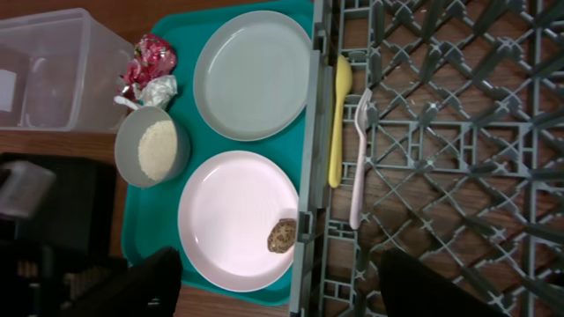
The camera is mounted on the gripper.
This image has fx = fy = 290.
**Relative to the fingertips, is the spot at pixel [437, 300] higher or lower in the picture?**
lower

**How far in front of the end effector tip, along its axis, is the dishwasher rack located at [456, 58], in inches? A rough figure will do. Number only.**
10

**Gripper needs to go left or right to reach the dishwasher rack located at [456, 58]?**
right

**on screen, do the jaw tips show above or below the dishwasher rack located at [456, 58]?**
below

